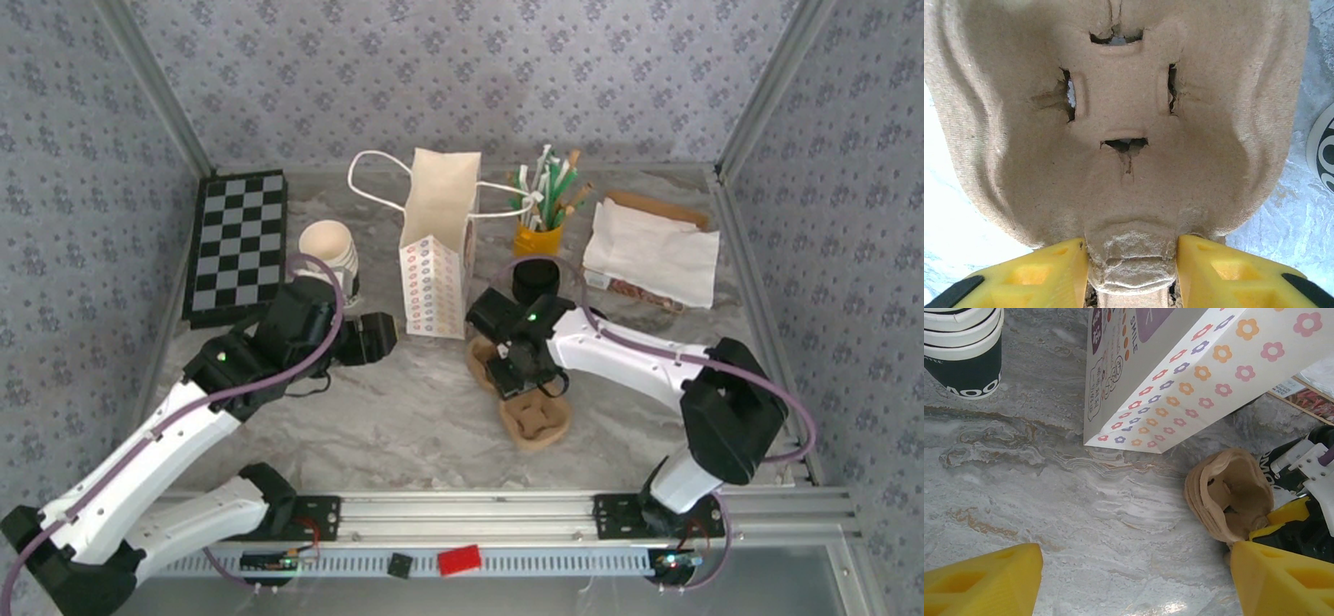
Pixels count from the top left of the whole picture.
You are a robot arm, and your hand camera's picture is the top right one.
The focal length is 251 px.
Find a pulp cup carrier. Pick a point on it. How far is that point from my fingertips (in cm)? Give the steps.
Where the fingertips would meet: pixel (1133, 249), depth: about 9.3 cm
Pulp cup carrier: pixel (1129, 123), depth: about 11.4 cm
Forward = object depth - fingertip depth = 11.4 - 9.3 = 2.1 cm
Right of the fingertips: about -0.1 cm
Down from the fingertips: about -5.0 cm
Total distance = sqrt(forward^2 + right^2 + down^2) = sqrt(2.1^2 + (-0.1)^2 + (-5.0)^2) = 5.4 cm
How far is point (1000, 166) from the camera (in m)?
0.080
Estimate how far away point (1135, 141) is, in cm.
12.0
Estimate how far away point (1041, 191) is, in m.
0.093
